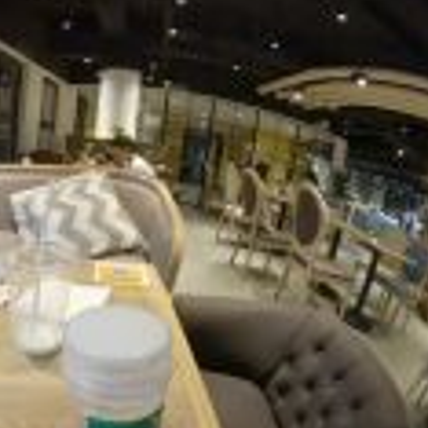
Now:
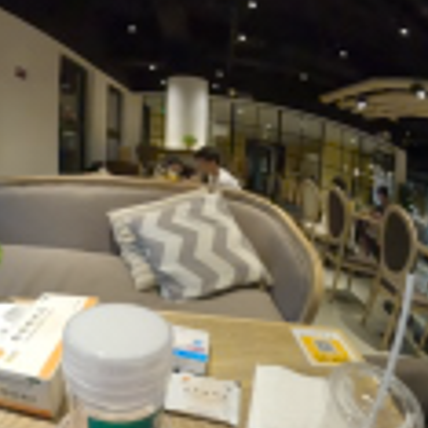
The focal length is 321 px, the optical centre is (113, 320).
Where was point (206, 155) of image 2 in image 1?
[121, 143]
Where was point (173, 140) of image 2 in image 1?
[103, 130]
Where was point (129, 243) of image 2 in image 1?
[24, 220]
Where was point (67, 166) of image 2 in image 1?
out of view
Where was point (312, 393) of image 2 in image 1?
[76, 293]
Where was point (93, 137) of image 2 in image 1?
[25, 128]
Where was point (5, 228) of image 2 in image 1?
out of view
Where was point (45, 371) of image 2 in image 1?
out of view
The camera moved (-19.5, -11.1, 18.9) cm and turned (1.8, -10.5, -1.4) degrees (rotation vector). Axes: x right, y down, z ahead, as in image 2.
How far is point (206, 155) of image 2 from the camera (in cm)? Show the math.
Match in image 1: (121, 143)
Lens distortion: too large to triangulate
Estimated depth ~ 233.0 cm
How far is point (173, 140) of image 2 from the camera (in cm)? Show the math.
Match in image 1: (103, 130)
Lens distortion: too large to triangulate
Estimated depth ~ 432.5 cm
